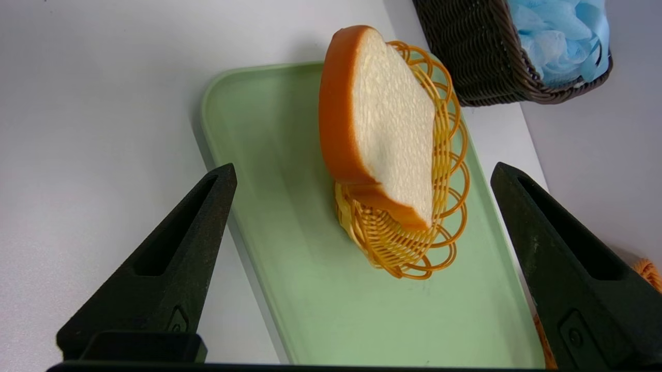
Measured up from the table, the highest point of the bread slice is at 93 mm.
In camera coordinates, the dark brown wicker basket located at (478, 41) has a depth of 306 mm.
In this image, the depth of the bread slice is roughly 189 mm.
